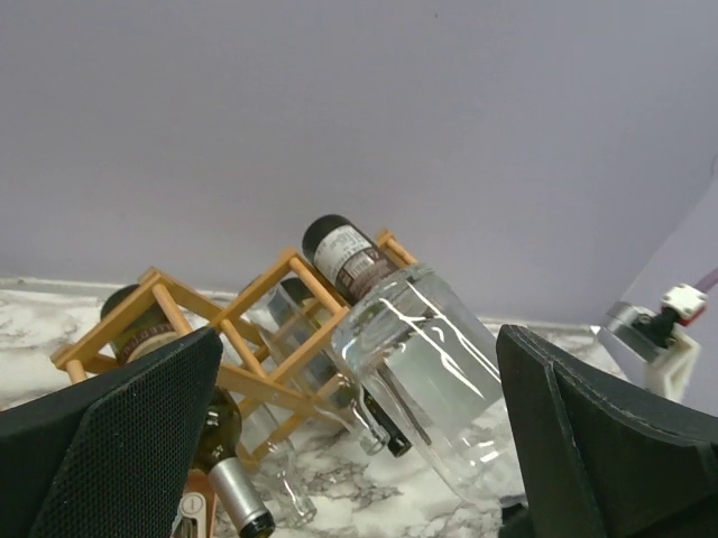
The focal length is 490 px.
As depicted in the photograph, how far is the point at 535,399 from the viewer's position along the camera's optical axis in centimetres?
11.3

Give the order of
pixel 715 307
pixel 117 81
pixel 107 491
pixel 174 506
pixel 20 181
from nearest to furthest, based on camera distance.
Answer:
pixel 107 491 < pixel 174 506 < pixel 117 81 < pixel 20 181 < pixel 715 307

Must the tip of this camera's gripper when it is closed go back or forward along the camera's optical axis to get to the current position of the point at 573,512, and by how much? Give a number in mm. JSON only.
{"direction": "back", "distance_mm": 57}

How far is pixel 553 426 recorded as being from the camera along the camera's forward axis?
0.102 metres

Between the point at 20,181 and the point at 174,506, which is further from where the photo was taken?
the point at 20,181

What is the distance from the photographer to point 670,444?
0.061m

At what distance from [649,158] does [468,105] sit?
365 mm

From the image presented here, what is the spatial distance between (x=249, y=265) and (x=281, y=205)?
0.403 feet

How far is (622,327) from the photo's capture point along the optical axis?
0.296 metres

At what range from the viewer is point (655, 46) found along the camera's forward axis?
26.94 inches

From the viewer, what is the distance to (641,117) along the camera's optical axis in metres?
0.758

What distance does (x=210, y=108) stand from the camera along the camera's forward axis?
0.639m

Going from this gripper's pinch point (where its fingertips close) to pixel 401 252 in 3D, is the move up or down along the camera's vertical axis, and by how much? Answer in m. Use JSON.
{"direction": "up", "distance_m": 0.042}

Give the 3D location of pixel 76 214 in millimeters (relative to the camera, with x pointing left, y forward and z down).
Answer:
(396, 697, -76)

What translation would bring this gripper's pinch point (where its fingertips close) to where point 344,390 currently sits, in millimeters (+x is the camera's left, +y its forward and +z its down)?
(14, 374, 111)

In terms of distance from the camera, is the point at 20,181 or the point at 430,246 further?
the point at 430,246

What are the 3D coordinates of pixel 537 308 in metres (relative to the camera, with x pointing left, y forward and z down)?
(-0.378, 1.007, 0.084)

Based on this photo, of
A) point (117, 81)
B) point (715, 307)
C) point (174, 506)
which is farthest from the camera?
point (715, 307)

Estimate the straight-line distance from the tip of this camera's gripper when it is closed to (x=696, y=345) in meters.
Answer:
0.241

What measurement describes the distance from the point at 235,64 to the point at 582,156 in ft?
1.825

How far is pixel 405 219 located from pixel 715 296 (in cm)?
58.4

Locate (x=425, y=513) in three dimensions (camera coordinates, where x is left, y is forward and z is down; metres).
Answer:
(-0.084, 0.600, 0.308)

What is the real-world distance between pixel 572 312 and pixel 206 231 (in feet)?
2.519

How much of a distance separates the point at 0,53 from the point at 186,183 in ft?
0.793

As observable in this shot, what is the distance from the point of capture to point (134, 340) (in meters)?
0.474

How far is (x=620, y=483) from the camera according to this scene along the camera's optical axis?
0.241 feet

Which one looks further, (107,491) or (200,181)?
(200,181)
